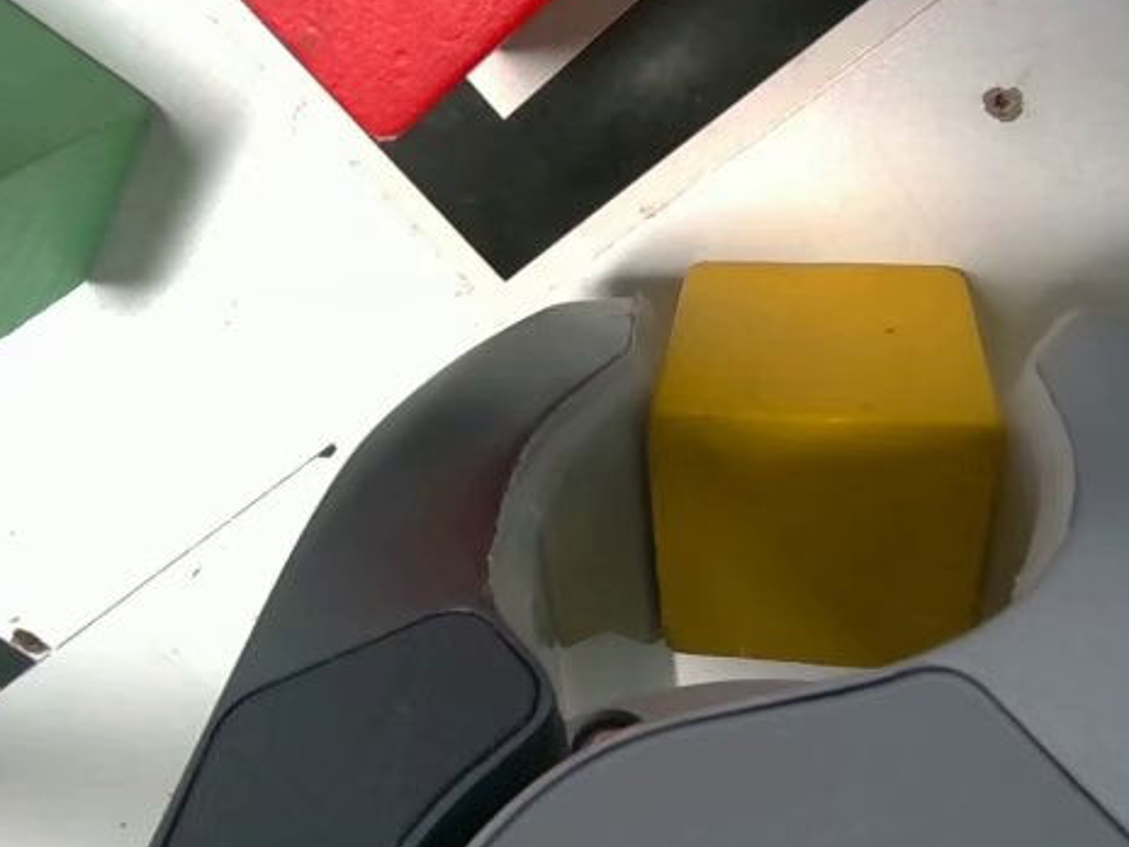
The green cube at (x=3, y=132) sits, compared with the yellow cube at (x=826, y=419), to the left in the photo.
In image terms, the vertical direction the green cube at (x=3, y=132) must move to reach the yellow cube at (x=826, y=419) is down.
